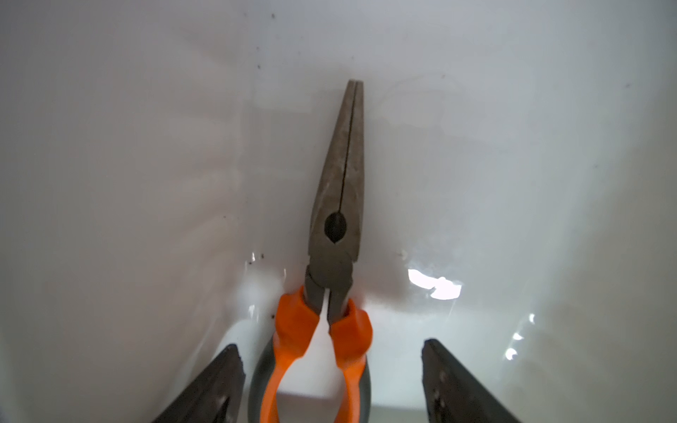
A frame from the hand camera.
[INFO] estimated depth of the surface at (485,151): 8 centimetres
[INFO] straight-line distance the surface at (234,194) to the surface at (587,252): 14 centimetres
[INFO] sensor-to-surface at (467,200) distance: 9 centimetres
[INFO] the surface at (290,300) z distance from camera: 10 centimetres
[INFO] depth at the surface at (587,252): 9 centimetres
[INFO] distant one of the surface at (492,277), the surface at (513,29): the surface at (492,277)
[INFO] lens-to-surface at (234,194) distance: 9 centimetres
